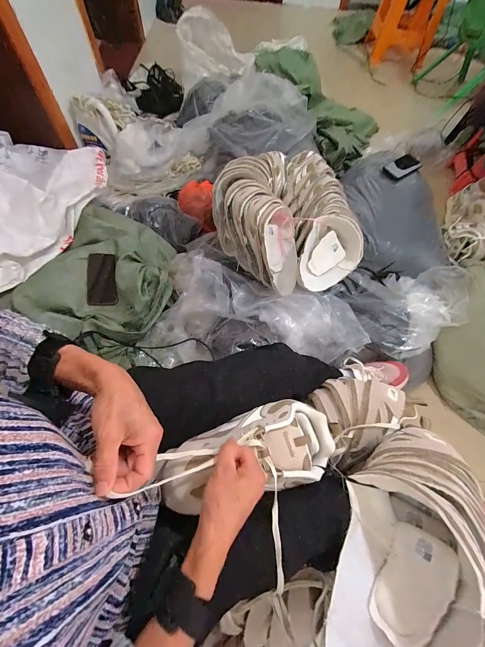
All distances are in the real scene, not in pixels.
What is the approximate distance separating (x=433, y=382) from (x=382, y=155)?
0.890 meters

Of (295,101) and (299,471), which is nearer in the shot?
(299,471)

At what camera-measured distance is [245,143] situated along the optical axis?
1087 millimetres

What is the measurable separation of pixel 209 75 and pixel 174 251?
1071 millimetres

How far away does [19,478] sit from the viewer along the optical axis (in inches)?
6.77

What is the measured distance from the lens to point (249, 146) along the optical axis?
43.08 inches

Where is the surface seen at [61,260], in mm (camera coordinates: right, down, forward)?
(-519, -182, 771)

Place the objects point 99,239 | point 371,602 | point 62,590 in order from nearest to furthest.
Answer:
1. point 62,590
2. point 371,602
3. point 99,239

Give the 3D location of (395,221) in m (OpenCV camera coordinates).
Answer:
(0.643, -0.430, 1.131)

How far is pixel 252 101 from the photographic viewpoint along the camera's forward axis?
1.248m

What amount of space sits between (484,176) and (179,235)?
4.385ft

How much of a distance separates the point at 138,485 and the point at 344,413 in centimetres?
38.2

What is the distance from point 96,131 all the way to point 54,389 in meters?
1.277

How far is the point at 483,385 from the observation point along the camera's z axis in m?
0.802

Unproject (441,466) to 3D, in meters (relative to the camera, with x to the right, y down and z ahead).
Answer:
(0.301, 0.216, 0.406)

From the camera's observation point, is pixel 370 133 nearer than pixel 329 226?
No

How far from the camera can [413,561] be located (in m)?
0.361

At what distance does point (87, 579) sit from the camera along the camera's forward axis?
19.2 cm

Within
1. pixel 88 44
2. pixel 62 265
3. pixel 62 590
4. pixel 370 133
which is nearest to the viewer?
pixel 62 590

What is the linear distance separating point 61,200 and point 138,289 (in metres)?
0.406

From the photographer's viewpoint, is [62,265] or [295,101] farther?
[295,101]

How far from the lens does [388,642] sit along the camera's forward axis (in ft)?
1.025

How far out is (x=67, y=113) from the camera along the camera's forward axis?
105.5 centimetres
